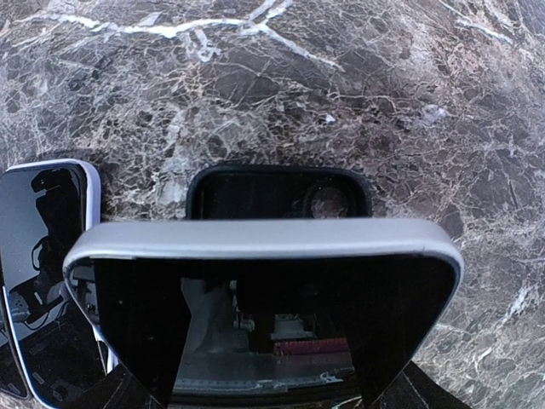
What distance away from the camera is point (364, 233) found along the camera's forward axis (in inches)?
1.68

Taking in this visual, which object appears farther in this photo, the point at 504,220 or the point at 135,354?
the point at 504,220

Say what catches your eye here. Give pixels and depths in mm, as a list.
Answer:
- black phone case [277, 192]: 124 mm

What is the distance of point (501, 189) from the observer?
12.3 centimetres

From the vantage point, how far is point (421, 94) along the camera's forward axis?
0.124 m

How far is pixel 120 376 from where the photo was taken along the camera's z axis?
0.063 m

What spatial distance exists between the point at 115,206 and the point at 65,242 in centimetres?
3.1

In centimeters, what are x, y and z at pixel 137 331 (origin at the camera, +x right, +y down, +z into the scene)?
(-2.8, 2.8, 5.7)

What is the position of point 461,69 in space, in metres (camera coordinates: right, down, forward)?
(0.108, -0.074, 0.123)

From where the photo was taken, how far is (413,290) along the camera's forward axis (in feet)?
0.157

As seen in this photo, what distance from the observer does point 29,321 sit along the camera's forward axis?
118 mm

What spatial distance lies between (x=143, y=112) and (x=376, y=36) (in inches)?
4.81

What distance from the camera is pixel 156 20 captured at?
12.7cm

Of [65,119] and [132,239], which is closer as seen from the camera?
[132,239]

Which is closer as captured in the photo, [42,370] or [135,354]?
[135,354]

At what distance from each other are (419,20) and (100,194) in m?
0.192

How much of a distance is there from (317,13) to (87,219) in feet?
0.487

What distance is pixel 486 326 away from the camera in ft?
0.403
